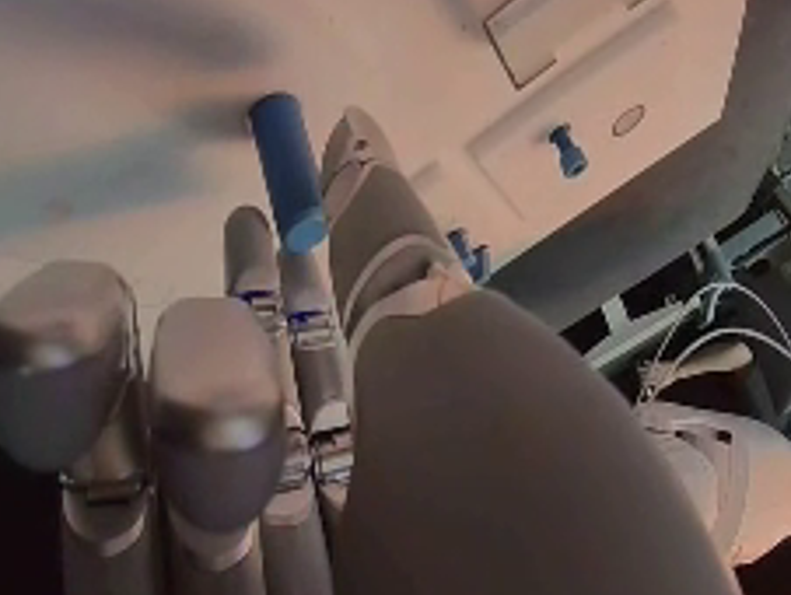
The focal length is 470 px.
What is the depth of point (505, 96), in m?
0.20
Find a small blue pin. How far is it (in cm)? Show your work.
Position in the image: (281, 162)
Edges: (271, 97), (309, 250)
Apparent size = sqrt((309 - 271)^2 + (250 - 97)^2) = 158 px
Physical size: about 4.5 cm
Distance = focal length * physical size / apparent size = 470 * 4.5 / 158 = 13.4 cm
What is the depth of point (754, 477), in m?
0.35
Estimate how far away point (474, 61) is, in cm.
17.1
